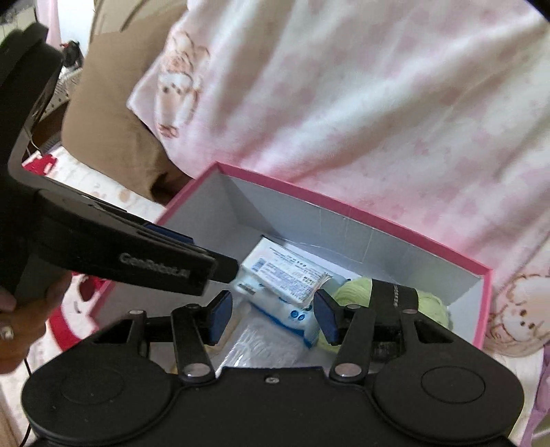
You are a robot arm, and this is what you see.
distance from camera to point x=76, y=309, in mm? Point x=76, y=309 sits about 283 millimeters away.
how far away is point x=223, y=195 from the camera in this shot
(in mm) Roughly 287 millimeters.
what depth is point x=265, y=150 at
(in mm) Close to 257 millimeters.
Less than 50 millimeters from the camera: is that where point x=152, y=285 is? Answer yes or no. no
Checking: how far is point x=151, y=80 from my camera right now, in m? Roughly 0.281 meters from the viewpoint.
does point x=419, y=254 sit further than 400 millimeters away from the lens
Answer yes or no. no
